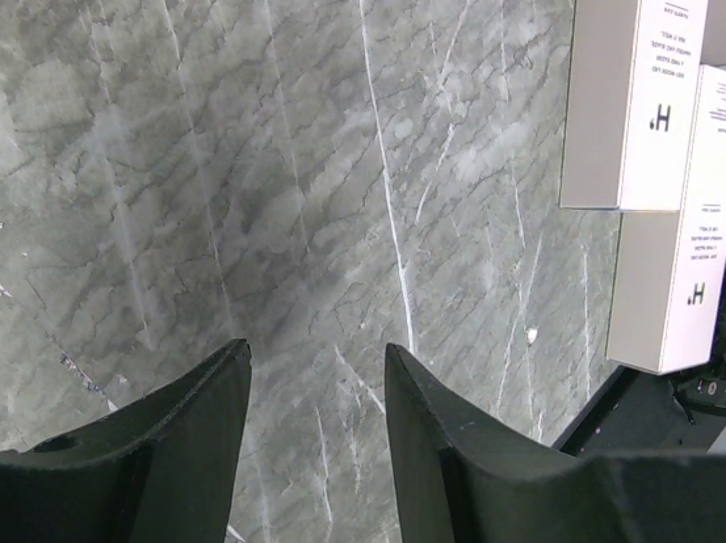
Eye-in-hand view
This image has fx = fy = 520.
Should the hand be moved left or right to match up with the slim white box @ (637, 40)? Right.
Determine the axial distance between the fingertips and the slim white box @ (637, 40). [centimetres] 15.4 cm.
